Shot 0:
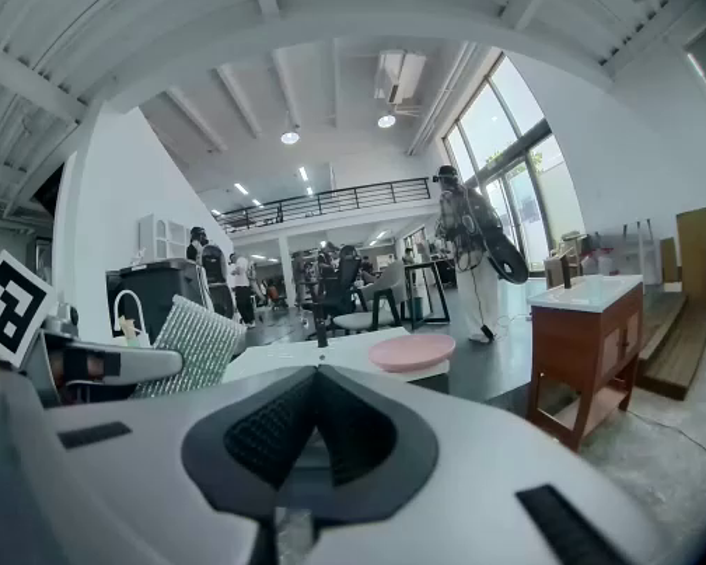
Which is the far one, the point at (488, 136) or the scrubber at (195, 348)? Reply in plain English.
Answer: The point at (488, 136) is deeper.
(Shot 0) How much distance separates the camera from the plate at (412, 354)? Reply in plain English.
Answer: The depth is 58 centimeters.
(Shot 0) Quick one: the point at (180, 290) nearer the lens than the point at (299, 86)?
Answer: yes
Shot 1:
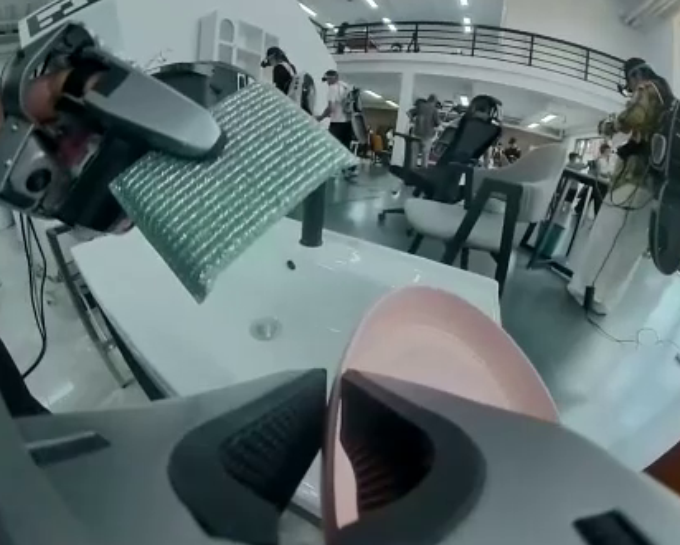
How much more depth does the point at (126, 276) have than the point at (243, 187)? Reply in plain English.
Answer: 19 centimeters farther.
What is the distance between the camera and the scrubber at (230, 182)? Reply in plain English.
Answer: I'd say 12 centimeters.
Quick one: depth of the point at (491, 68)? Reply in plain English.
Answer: That's 346 centimeters.
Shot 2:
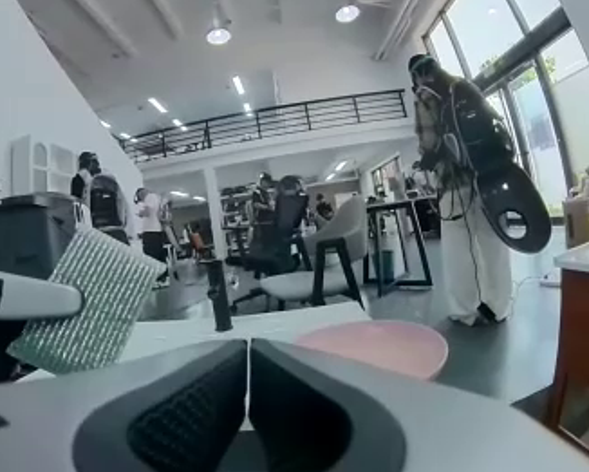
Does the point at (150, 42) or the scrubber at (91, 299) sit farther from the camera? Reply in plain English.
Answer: Looks like the point at (150, 42).
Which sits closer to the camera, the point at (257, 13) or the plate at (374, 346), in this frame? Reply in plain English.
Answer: The plate at (374, 346) is nearer the lens.
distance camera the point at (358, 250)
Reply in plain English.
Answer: It's about 109 centimeters away.
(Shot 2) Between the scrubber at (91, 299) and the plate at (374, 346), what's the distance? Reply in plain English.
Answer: About 43 centimeters, straight-line.
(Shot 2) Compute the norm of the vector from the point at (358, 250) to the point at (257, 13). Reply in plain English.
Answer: Around 604 centimeters.
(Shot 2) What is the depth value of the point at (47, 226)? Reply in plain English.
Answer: Close to 104 centimeters.
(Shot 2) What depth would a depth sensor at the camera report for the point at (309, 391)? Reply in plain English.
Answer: Roughly 8 centimeters from the viewpoint.
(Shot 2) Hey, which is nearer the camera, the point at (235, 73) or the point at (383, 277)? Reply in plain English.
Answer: The point at (383, 277).
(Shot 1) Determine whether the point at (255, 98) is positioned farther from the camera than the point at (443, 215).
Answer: no
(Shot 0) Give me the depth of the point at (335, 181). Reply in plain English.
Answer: Approximately 603 centimeters.
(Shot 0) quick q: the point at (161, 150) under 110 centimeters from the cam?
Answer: no
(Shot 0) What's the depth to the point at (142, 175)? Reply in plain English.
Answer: Somewhere near 173 centimeters.
